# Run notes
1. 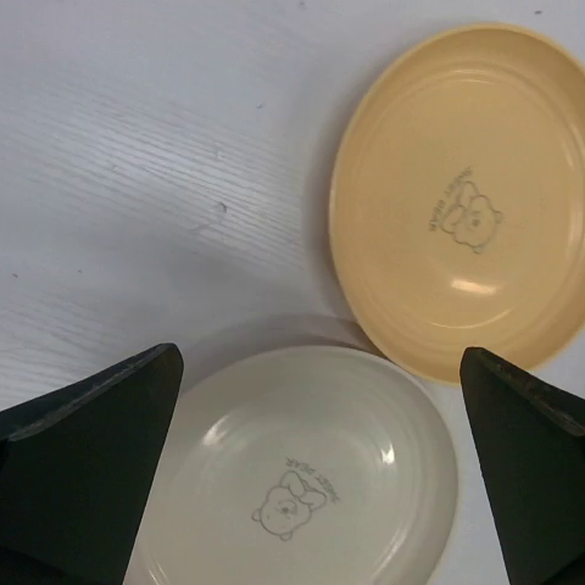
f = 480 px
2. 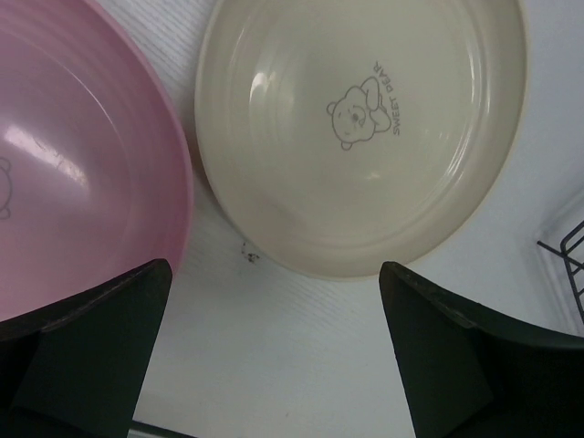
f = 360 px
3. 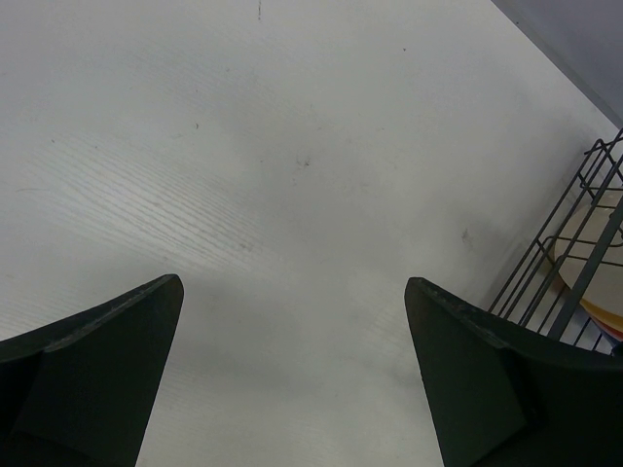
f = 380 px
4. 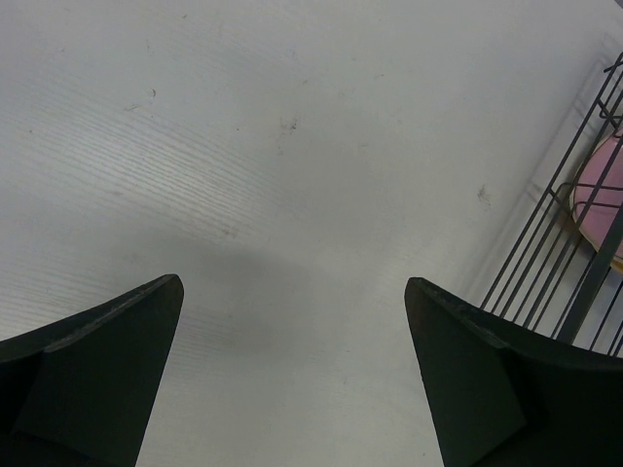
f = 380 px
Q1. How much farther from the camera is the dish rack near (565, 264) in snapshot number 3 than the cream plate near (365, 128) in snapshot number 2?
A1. 211 mm

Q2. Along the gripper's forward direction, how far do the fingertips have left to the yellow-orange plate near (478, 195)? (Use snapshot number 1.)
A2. around 147 mm

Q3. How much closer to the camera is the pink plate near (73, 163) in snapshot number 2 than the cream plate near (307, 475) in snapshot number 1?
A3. 107 mm

